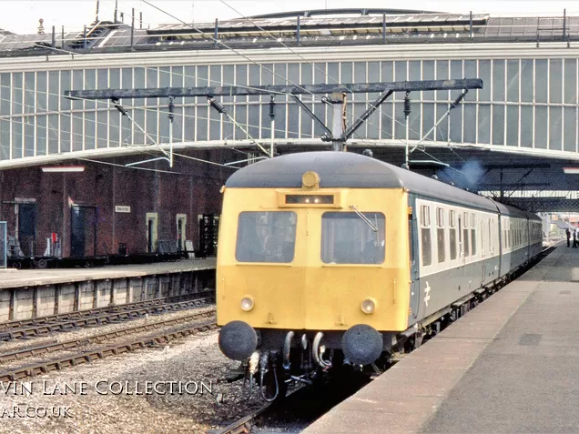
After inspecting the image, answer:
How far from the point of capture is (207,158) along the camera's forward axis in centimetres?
4164

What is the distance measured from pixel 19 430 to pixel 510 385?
5.28 metres

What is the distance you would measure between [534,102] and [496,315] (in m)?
17.9

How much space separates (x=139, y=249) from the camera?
4390 centimetres

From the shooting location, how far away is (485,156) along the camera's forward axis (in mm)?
36157

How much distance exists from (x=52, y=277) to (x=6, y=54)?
1543cm

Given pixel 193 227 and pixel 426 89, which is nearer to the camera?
pixel 426 89

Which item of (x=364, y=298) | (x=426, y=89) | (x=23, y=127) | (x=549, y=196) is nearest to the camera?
(x=364, y=298)

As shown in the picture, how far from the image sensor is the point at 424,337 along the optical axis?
48.4 ft

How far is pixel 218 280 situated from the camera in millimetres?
10284

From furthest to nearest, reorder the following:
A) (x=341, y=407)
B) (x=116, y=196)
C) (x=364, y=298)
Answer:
1. (x=116, y=196)
2. (x=364, y=298)
3. (x=341, y=407)

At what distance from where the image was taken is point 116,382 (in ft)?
40.1

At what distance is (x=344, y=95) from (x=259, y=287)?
1045 centimetres

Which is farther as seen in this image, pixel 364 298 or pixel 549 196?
pixel 549 196

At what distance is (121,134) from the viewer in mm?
34047

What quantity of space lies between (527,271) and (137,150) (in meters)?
15.8

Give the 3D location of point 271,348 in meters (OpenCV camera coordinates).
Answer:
(-0.21, 1.53, 10.13)

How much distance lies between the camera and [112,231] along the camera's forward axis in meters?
41.6

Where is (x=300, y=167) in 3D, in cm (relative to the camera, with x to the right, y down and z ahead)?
(14, -60, 1057)

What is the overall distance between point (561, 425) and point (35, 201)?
34.0 m

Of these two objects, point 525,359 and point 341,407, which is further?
point 525,359

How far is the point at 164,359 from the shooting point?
14.6 meters

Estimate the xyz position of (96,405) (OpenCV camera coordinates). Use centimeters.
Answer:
(-237, 231, 1064)
